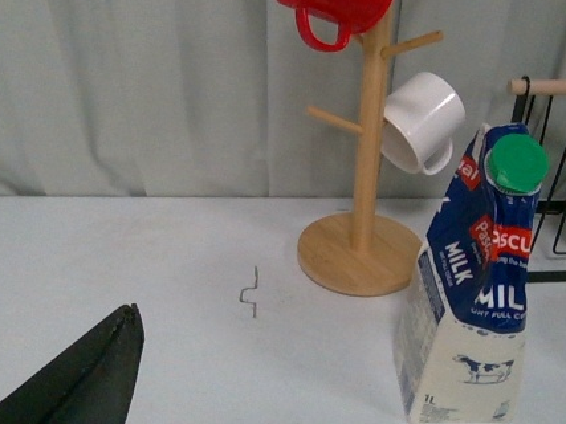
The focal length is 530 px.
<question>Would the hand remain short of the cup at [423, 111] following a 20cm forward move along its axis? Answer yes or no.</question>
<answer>yes</answer>
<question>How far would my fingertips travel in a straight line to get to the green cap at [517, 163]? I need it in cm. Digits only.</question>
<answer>19.5</answer>
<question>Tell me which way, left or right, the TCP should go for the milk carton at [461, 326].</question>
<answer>right</answer>
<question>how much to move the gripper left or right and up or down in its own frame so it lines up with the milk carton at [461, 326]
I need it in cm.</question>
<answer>right by 8.2 and down by 14.1</answer>
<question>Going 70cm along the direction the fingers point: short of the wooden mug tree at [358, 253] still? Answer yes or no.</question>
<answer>no</answer>
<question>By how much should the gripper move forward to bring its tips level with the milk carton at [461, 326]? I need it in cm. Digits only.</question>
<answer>14.4</answer>
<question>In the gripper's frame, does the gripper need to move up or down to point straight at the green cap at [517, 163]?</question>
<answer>down</answer>
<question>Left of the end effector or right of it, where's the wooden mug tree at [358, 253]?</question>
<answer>right</answer>
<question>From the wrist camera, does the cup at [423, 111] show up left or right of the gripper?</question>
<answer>right</answer>
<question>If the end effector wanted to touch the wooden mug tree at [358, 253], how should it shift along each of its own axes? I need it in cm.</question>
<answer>right by 4.7, down by 23.0 and forward by 33.7</answer>
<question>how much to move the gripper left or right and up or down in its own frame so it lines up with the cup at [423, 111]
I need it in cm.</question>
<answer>right by 9.6 and down by 9.0</answer>
